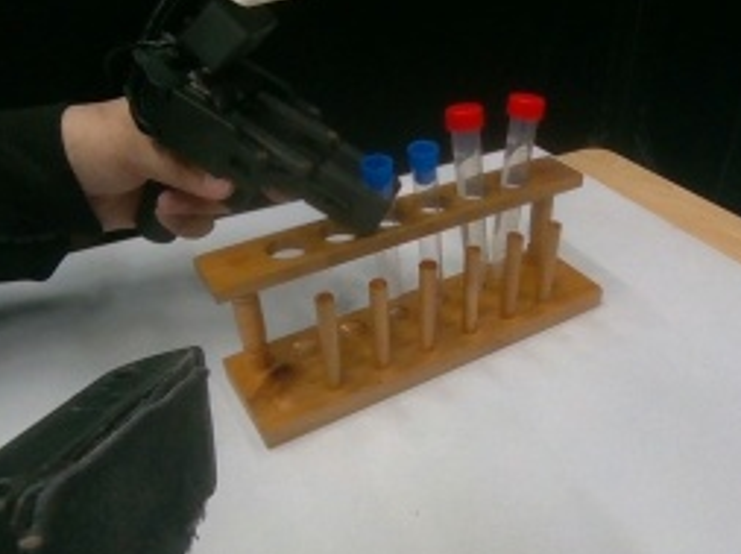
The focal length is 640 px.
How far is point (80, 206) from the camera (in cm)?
35.1
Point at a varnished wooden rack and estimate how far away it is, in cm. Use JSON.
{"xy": [311, 373], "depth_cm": 36.1}
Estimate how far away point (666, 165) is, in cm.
162.3
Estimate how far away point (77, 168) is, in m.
0.339
